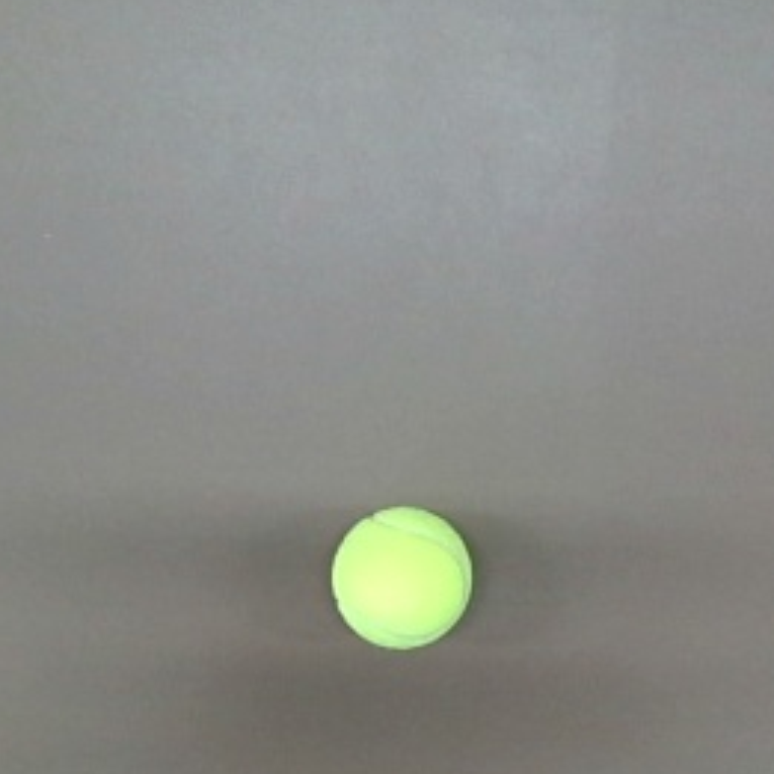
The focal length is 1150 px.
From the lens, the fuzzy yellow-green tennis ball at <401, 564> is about 19.5 inches away.
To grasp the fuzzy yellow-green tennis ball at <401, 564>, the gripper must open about 2.4 inches.
